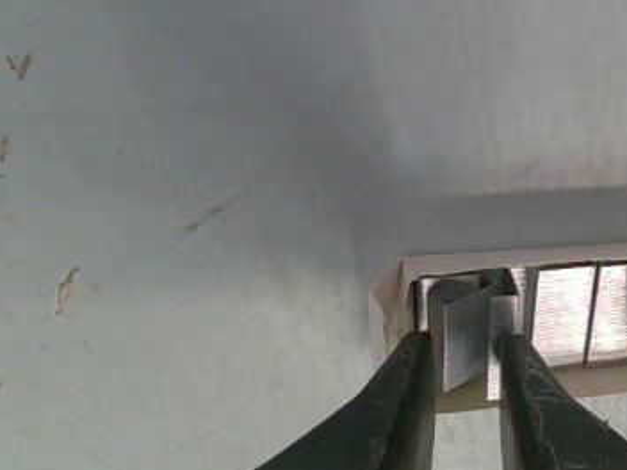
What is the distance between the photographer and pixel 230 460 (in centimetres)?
17.9

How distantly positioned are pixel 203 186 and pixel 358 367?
0.052 metres

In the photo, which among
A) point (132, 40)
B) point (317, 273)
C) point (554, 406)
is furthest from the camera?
point (317, 273)

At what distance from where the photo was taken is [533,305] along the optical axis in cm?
15.1

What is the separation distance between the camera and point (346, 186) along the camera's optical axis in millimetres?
145

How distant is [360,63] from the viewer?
133 millimetres

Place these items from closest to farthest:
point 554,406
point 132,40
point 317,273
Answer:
point 554,406, point 132,40, point 317,273

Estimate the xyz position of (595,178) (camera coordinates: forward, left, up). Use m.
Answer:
(0.144, -0.055, 0.011)

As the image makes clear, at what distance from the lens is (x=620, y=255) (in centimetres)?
14.6

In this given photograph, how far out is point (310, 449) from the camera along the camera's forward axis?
0.091m

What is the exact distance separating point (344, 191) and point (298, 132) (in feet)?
0.046

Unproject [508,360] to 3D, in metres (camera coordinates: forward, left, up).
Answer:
(0.121, -0.032, -0.021)

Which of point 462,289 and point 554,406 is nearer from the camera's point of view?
point 554,406

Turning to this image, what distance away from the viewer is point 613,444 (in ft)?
0.278

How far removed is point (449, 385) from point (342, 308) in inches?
1.06

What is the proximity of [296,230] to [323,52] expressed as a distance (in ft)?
0.114

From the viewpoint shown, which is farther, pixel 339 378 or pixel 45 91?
pixel 339 378

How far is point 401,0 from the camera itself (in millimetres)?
128

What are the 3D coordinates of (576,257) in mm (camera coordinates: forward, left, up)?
(147, -52, -4)

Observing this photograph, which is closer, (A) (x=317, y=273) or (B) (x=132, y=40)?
(B) (x=132, y=40)

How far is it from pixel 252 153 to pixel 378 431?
6.4 centimetres

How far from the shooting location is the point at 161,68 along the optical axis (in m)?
0.134
